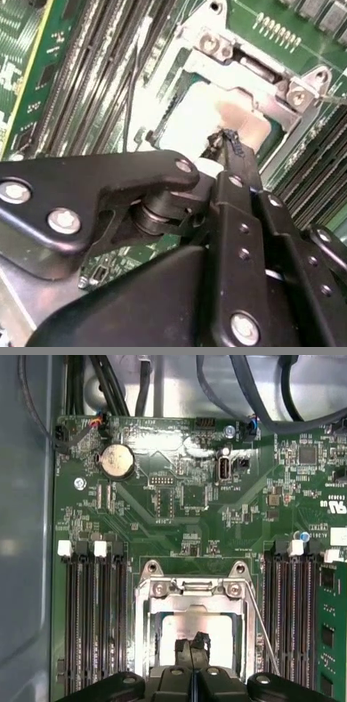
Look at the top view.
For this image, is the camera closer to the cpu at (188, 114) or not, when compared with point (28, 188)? No
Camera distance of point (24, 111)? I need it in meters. The depth is 0.153 m.
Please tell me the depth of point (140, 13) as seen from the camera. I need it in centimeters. It's 15.2 cm away.
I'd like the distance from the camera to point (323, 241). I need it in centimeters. The camera is 11.2 cm from point (323, 241).
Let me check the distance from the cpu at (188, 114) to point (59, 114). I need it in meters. Around 0.063 m, point to point.
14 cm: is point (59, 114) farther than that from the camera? Yes
